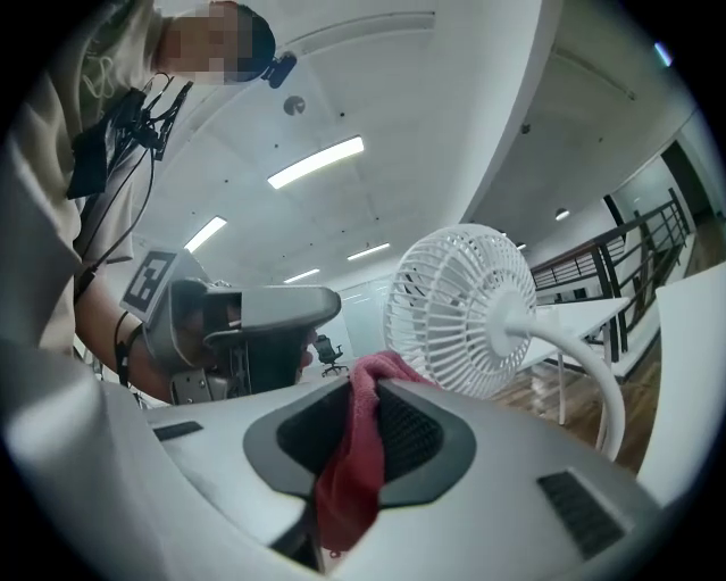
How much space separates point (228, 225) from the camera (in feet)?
9.86

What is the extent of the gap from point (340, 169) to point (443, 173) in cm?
178.5

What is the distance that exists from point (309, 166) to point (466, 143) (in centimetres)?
188.6

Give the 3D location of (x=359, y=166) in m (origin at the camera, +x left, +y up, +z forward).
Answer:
(0.061, 2.250, 2.683)

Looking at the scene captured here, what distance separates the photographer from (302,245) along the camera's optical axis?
4775mm

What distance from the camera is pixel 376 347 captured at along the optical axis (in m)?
5.11

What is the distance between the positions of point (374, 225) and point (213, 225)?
12.989ft

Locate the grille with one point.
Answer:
[453, 313]

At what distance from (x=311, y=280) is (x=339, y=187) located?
364.8cm

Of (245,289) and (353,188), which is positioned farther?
(353,188)

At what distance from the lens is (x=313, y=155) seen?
4.998 feet

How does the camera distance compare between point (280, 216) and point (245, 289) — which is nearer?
point (245, 289)

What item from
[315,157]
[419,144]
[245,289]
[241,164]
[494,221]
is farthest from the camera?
[494,221]

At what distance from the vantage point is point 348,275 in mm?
5723

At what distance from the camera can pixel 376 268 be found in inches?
217.68

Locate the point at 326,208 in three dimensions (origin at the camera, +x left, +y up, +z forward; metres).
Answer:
(0.822, 1.850, 3.581)

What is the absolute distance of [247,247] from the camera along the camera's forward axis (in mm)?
3970

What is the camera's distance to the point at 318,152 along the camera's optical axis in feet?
4.96
